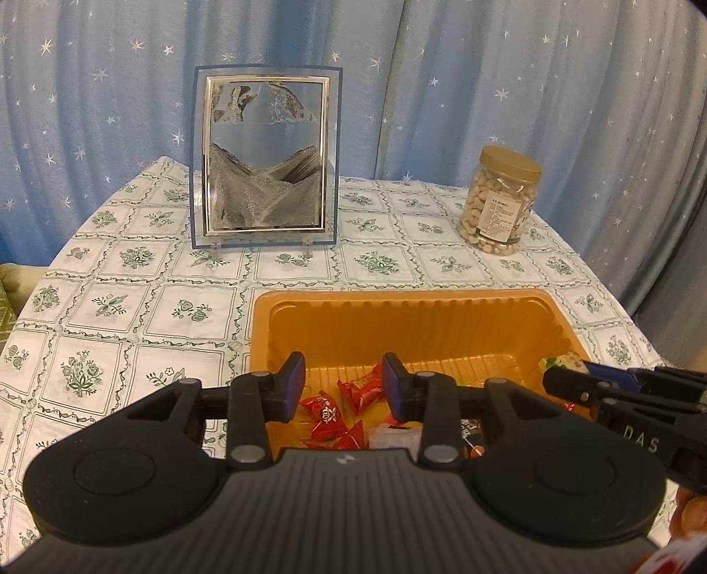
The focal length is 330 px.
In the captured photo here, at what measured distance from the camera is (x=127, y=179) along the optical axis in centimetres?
57.7

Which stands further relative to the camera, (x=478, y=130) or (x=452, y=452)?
(x=478, y=130)

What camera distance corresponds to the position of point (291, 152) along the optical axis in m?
0.354

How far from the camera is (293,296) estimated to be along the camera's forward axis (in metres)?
0.247

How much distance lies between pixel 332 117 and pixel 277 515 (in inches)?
15.13

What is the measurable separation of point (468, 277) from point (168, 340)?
348 mm

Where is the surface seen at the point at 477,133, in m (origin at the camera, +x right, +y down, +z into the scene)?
(0.281, -0.313, 0.615)

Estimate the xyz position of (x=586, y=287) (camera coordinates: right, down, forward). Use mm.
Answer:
(370, 12, 408)

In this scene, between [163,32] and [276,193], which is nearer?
[276,193]

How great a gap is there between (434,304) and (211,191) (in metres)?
0.268

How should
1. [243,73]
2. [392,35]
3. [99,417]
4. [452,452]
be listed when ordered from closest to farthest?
1. [452,452]
2. [99,417]
3. [243,73]
4. [392,35]

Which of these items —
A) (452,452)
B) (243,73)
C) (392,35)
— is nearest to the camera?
(452,452)

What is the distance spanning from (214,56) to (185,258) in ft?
1.291

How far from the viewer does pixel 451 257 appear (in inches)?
16.85

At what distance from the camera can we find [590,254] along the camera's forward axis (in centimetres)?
100.5

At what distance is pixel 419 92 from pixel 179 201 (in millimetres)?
481

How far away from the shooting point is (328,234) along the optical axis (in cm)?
39.3

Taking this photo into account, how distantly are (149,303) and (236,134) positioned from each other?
0.208 m

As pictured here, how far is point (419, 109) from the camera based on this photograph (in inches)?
23.49

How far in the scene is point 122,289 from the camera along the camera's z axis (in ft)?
1.001

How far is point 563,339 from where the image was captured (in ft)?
0.810

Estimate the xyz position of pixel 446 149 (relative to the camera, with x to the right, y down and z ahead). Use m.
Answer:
(0.220, -0.283, 0.655)

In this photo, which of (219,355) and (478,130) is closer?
(219,355)
